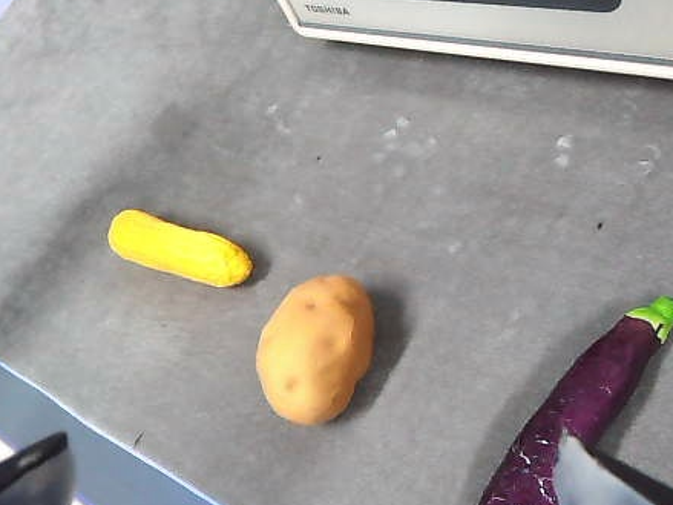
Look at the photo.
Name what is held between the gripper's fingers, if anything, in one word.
Nothing
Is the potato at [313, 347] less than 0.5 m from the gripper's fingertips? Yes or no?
Yes.
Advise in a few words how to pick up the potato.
Grip it across its narrower sides.
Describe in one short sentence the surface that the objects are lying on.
The objects are lying on a grey, slightly marked flat surface.
